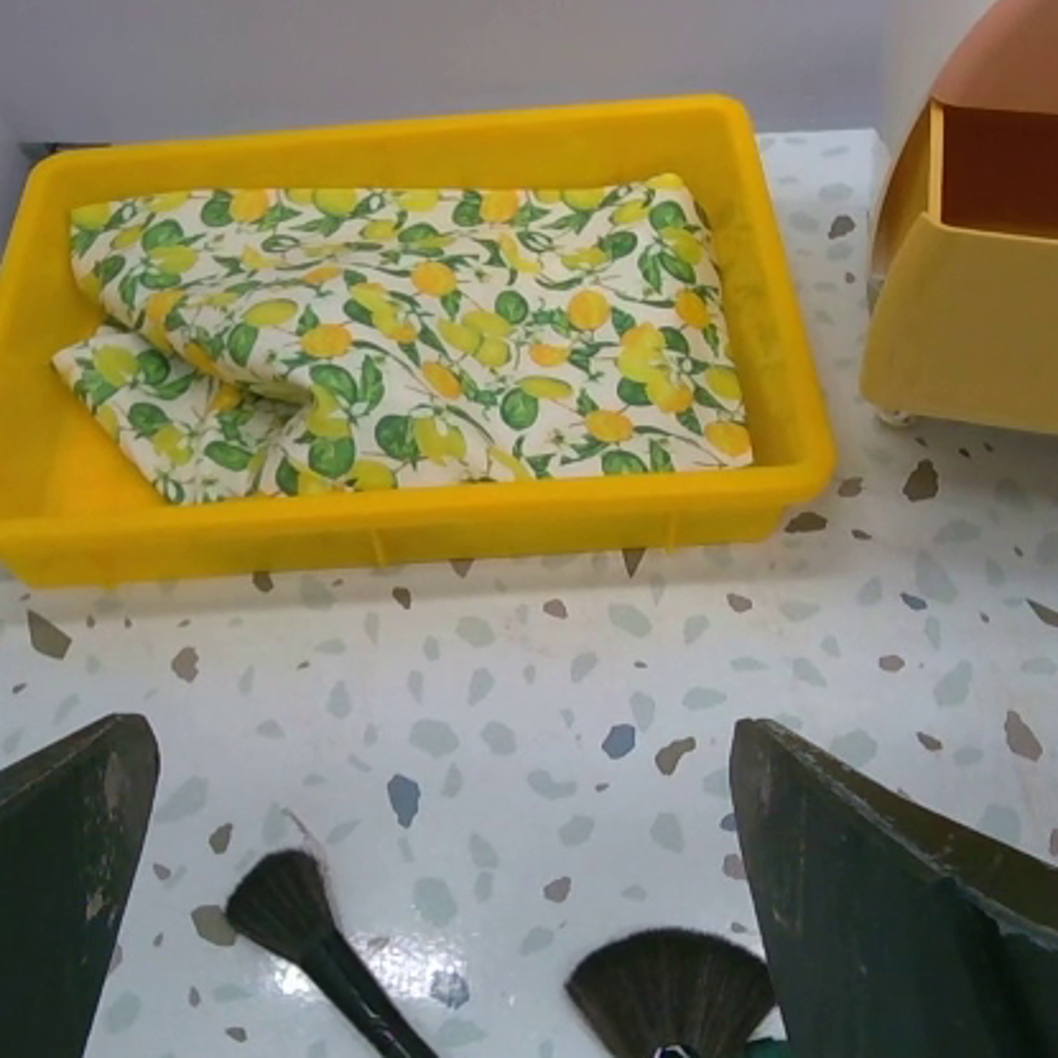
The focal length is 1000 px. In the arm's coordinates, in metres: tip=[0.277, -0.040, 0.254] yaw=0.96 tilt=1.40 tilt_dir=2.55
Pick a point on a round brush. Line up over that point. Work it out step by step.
Round brush: at (279, 906)
Where the gripper would land: (530, 1003)
Gap right in the picture ≈ -0.090 m
Gap up in the picture ≈ 0.033 m
Picture right, in the arm's axes = (cos(yaw), sin(yaw)) = (cos(0.96), sin(0.96)) = (0.574, 0.819)
Picture up, in the arm's axes = (-sin(yaw), cos(yaw)) = (-0.819, 0.574)
Move = gap right × picture right + gap up × picture up = -0.090 × (0.574, 0.819) + 0.033 × (-0.819, 0.574) = (-0.079, -0.055) m
New position = tip + move = (0.277, -0.040) + (-0.079, -0.055) = (0.198, -0.095) m
Distance to move = √((-0.079)² + (-0.055)²) = 0.096 m
Lined up already (within 0.02 m)? 0.096 ≥ 0.02, so no
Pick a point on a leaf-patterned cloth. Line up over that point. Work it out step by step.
Leaf-patterned cloth: at (307, 340)
Where the gripper would land: (530, 1003)
Gap right in the picture ≈ -0.085 m
Gap up in the picture ≈ 0.256 m
Picture right, in the arm's axes = (cos(yaw), sin(yaw)) = (cos(0.96), sin(0.96)) = (0.574, 0.819)
Picture up, in the arm's axes = (-sin(yaw), cos(yaw)) = (-0.819, 0.574)
Move = gap right × picture right + gap up × picture up = -0.085 × (0.574, 0.819) + 0.256 × (-0.819, 0.574) = (-0.258, 0.077) m
New position = tip + move = (0.277, -0.040) + (-0.258, 0.077) = (0.019, 0.037) m
Distance to move = √((-0.258)² + 0.077²) = 0.269 m
Lined up already (within 0.02 m)? 0.269 ≥ 0.02, so no
